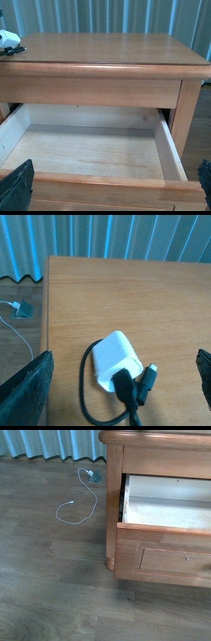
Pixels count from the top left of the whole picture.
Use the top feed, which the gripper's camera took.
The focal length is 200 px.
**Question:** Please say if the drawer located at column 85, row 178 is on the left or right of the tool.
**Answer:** left

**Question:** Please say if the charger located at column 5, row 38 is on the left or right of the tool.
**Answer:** left

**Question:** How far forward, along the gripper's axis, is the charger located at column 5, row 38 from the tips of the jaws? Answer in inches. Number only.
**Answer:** 14.2

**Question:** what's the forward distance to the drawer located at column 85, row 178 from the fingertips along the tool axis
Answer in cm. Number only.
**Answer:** 10.9

